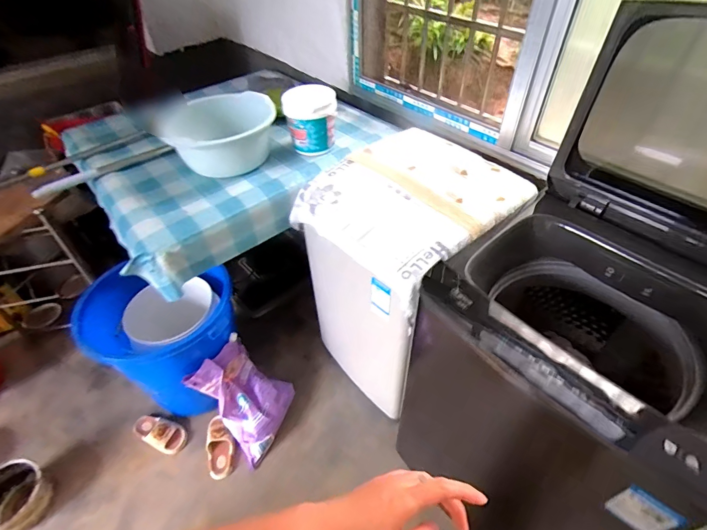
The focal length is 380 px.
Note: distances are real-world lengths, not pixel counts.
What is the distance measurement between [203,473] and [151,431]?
24.5cm

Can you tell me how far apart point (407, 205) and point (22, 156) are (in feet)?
6.067

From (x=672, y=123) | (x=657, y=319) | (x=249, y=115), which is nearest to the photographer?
(x=657, y=319)

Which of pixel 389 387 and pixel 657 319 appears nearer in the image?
pixel 657 319

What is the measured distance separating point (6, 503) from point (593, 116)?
213.1cm

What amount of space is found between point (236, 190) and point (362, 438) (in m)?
1.002

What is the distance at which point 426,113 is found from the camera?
135.9cm

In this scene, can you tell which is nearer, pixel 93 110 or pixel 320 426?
pixel 320 426

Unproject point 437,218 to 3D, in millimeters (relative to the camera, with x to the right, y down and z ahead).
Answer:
(209, -117, 958)

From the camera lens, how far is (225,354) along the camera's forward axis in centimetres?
134.4

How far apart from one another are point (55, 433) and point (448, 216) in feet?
4.917

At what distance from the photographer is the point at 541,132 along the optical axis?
110.6 cm

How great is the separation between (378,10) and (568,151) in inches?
37.96

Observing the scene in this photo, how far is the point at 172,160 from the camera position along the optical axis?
1.268 meters

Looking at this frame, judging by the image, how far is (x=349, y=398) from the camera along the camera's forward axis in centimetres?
151.3

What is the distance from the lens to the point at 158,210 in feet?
3.770

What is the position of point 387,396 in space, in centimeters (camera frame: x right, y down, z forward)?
(12.3, 47.3, 137.5)

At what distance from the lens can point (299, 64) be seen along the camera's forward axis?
2026mm

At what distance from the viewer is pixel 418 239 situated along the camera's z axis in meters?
0.925

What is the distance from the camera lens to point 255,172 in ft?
4.009

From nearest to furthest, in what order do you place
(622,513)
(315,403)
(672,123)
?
(622,513) → (672,123) → (315,403)

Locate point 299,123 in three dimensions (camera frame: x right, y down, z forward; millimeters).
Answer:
(-168, -444, 1201)

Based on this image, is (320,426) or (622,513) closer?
(622,513)
